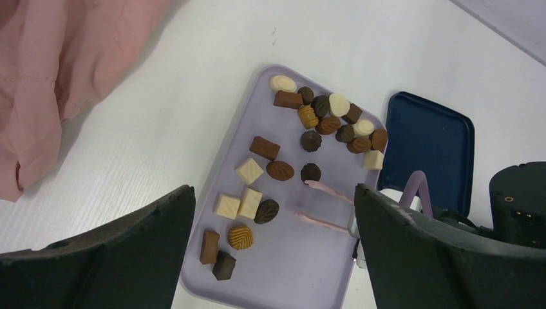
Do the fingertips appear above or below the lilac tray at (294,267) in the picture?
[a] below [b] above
b
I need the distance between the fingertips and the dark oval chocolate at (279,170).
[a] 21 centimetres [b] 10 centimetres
a
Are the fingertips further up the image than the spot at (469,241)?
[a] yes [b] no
a
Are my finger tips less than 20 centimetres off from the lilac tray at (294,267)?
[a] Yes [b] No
b
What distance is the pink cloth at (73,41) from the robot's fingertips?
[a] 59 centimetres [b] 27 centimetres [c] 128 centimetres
b
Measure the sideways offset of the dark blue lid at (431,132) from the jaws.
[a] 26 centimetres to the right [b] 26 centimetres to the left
a
